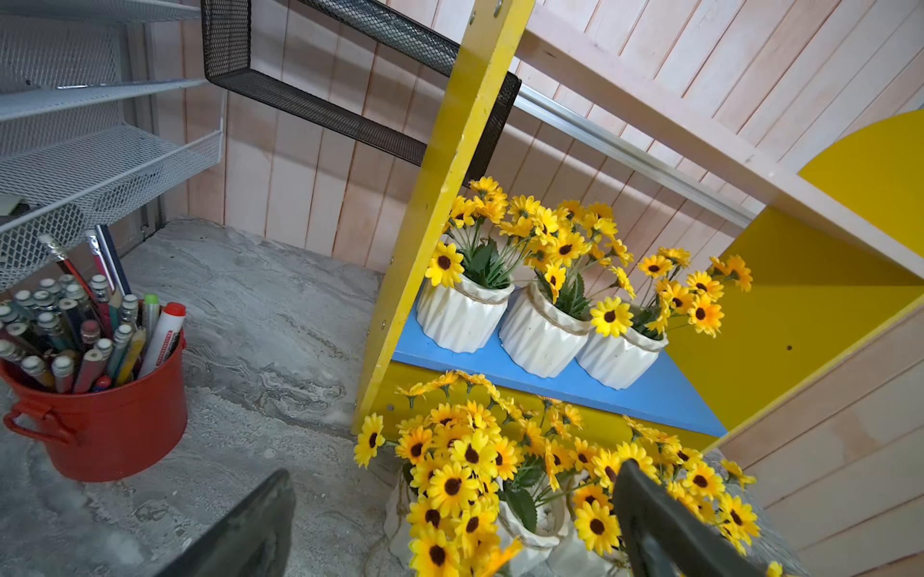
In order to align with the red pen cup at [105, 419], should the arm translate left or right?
left
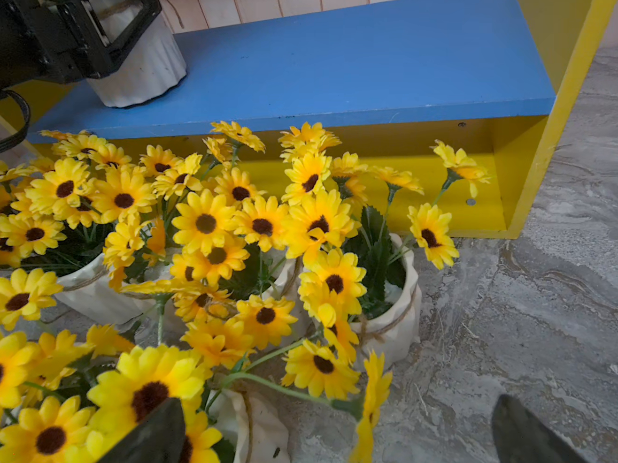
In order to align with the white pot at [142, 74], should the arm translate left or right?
left
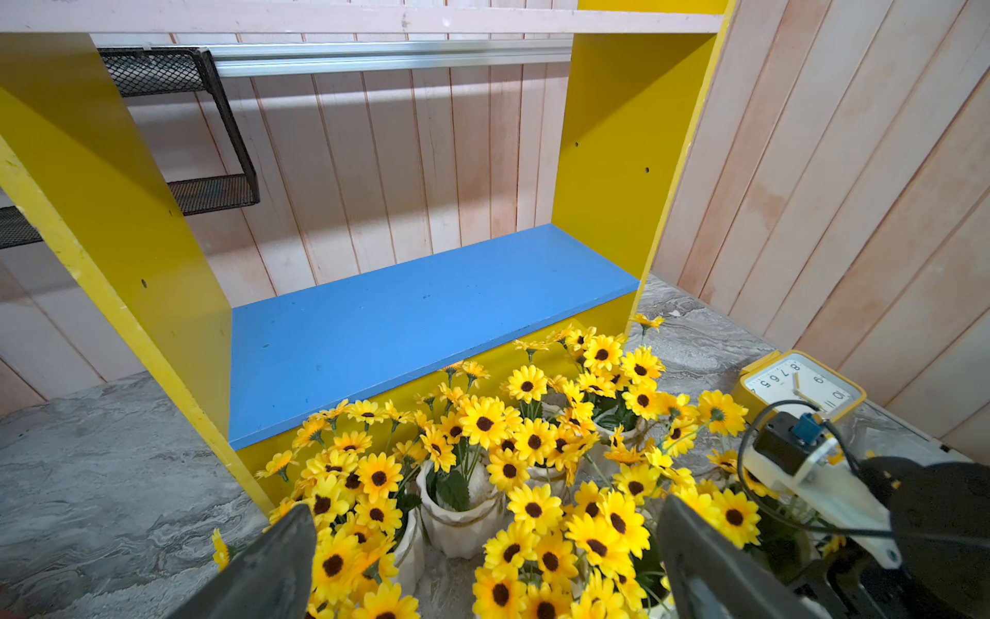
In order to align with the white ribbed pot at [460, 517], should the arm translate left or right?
left
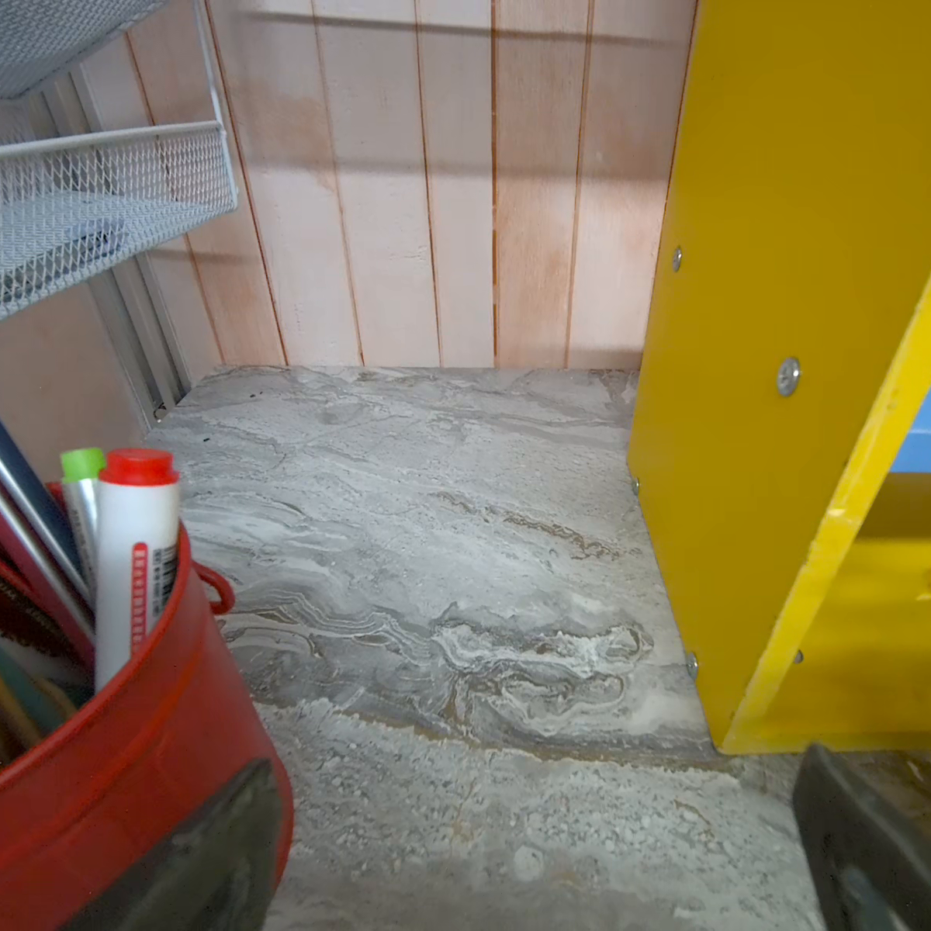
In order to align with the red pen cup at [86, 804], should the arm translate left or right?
left
